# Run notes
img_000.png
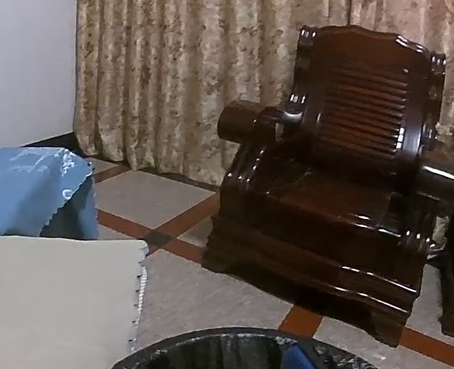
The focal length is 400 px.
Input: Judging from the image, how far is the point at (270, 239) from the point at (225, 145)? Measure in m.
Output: 1.04m
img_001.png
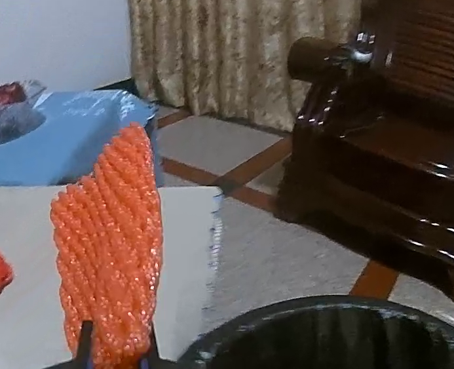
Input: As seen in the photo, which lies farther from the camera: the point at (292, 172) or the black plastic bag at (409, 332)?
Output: the point at (292, 172)
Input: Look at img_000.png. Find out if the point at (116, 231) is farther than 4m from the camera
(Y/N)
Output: N
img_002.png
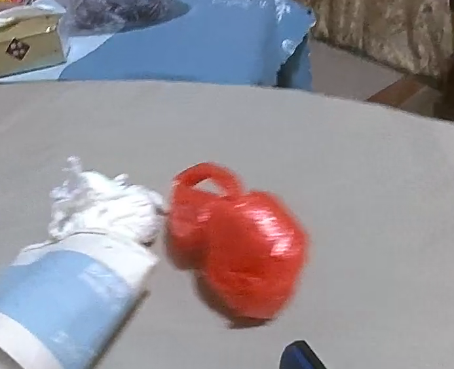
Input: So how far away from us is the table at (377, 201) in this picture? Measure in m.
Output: 0.26m
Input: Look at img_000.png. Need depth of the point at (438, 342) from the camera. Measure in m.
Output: 1.24m
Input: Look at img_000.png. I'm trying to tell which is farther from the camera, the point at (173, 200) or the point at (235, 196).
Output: the point at (173, 200)
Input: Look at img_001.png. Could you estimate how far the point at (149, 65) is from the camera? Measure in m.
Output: 2.55m
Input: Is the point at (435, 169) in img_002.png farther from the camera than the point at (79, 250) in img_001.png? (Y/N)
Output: Y
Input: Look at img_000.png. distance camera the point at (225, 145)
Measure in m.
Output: 2.31m
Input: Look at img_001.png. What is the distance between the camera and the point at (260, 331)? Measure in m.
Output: 0.33m
